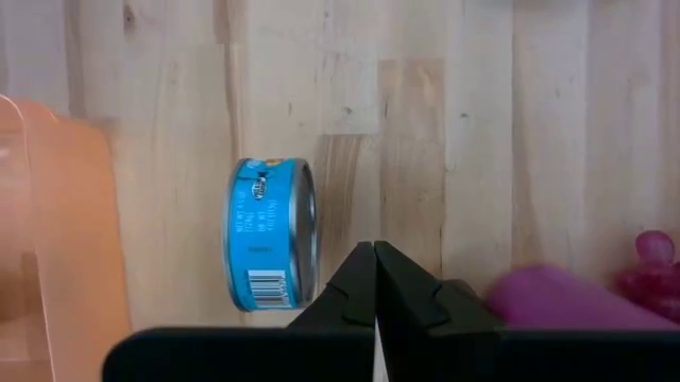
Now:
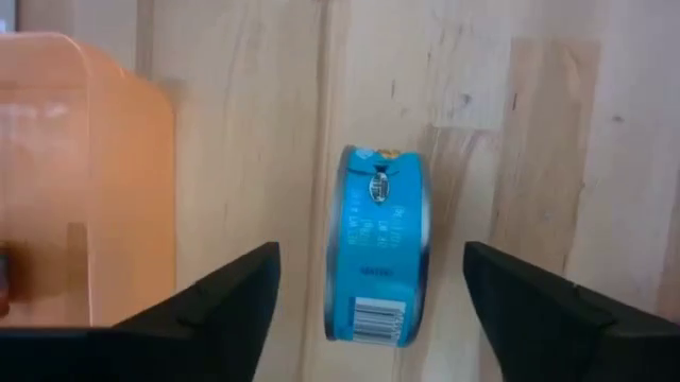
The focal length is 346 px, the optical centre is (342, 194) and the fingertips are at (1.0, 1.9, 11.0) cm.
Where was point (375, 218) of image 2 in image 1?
[256, 211]
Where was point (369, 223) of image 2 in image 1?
[251, 215]
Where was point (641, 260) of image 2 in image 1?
[496, 223]
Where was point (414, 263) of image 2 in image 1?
[286, 240]
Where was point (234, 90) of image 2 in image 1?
[159, 121]
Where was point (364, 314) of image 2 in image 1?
[257, 283]
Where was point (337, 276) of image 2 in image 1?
[231, 257]
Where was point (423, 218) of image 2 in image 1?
[291, 206]
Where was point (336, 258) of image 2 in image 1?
[229, 244]
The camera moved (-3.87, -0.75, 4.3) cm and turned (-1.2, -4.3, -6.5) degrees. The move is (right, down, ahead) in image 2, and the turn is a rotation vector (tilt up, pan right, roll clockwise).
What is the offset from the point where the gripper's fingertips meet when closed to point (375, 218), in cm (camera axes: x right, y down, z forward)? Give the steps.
Match in image 1: (256, 211)
Lens distortion: small
Corrected for the turn = (256, 211) rotated by (1.2, 4.3, 6.5) degrees = (282, 195)
Disparity in x = 282 - 375 = -93 px
Pixels from centre = 282 - 342 = -60 px
Depth = (focal length * move right - pixels from centre * move ahead) / disparity = (346 * (-3.87) - (-60) * 4.3) / (-93) = (-1339.02 - (-258)) / (-93) = -1081.02 / (-93) = 11.6 cm
Right of the camera = (x - centre x) * depth / focal length = (375 - 342) * 11.6 / 346 = 1.1 cm
Down from the camera = (y - centre y) * depth / focal length = (218 - 194) * 11.6 / 346 = 0.8 cm
From the fingertips = (right, down, depth) - fingertips = (1.1, 0.8, 11.6) - (1.0, 1.9, 11.0) = (0.1, -1.1, 0.6) cm
Between the fingers? maybe
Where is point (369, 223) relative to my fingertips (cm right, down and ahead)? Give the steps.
Match in image 1: (251, 215)
Lens distortion: small
Corrected for the turn = (251, 215) rotated by (1.2, 4.3, 6.5) degrees = (277, 199)
Disparity in x = 277 - 369 = -92 px
Pixels from centre = 277 - 342 = -65 px
Depth = (focal length * move right - pixels from centre * move ahead) / disparity = (346 * (-3.87) - (-65) * 4.3) / (-92) = (-1339.02 - (-279.5)) / (-92) = -1059.52 / (-92) = 11.5 cm
Right of the camera = (x - centre x) * depth / focal length = (369 - 342) * 11.5 / 346 = 0.9 cm
Down from the camera = (y - centre y) * depth / focal length = (223 - 194) * 11.5 / 346 = 1.0 cm
From the fingertips = (right, down, depth) - fingertips = (0.9, 1.0, 11.5) - (1.0, 1.9, 11.0) = (-0.1, -0.9, 0.5) cm
Between the fingers? maybe
